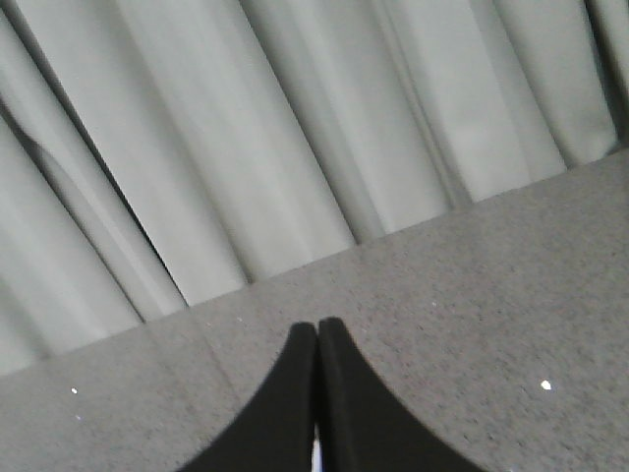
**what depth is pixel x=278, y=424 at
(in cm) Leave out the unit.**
7.2

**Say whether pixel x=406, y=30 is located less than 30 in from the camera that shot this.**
Yes.

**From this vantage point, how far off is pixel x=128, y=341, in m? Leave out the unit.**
0.684

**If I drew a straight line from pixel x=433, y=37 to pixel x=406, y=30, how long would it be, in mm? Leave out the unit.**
35

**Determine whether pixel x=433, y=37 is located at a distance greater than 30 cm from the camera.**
Yes.

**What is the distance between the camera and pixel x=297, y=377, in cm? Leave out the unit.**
8.6

